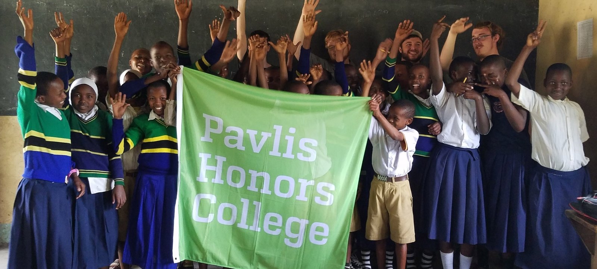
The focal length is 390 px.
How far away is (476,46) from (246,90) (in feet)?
6.08

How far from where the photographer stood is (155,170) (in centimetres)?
258

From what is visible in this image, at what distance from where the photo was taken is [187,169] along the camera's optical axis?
8.16 feet

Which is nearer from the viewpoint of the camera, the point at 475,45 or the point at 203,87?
the point at 203,87

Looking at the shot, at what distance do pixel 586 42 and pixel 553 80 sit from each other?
2.12 ft

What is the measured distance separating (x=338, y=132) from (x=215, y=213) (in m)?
0.95

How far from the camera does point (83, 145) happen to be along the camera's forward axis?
2.50 meters

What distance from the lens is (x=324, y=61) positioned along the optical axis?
3518 mm

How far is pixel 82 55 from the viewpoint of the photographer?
3566 millimetres

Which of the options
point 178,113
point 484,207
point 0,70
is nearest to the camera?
point 178,113

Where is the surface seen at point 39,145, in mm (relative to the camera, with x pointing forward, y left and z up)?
(2326, 1530, -67)

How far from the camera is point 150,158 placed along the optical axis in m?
2.56

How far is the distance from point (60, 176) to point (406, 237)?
2231 mm

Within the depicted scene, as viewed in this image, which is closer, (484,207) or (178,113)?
(178,113)

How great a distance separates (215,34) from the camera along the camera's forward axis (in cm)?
312

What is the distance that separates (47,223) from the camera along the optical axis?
238 cm

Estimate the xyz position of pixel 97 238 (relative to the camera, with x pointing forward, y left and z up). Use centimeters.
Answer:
(256, 131, -68)

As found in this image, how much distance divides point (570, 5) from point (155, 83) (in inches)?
127

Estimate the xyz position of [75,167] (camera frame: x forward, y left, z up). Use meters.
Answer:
(2.47, 1.40, -0.21)

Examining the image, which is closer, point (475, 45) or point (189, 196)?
point (189, 196)

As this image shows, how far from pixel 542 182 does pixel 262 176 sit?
1927mm

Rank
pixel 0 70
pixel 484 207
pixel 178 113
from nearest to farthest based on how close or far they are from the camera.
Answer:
pixel 178 113 < pixel 484 207 < pixel 0 70

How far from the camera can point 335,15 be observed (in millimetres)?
3619
